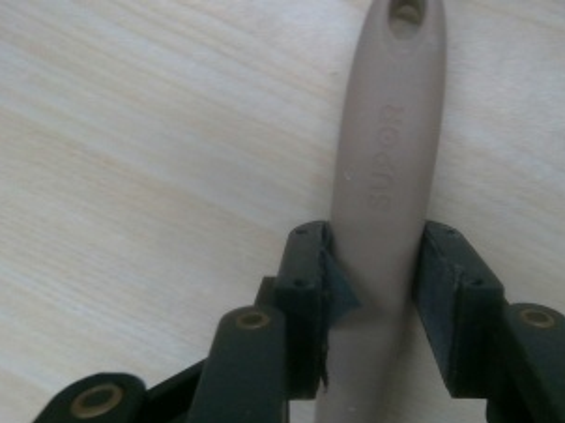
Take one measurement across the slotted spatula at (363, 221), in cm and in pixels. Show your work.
Actual size: about 2.0 cm
Opposite edges: (329, 217), (422, 230)
Size in pixels = sqrt((422 - 329)^2 + (230 - 217)^2) = 94 px
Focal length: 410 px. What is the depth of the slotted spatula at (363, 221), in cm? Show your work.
Depth = focal length * actual size / size in pixels = 410 * 2.0 / 94 = 8.7 cm
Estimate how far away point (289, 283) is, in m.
0.07
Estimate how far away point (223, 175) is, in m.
0.12
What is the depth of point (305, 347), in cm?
7.5
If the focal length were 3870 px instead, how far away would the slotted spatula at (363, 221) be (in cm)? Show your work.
Depth = focal length * actual size / size in pixels = 3870 * 2.0 / 94 = 82.3 cm
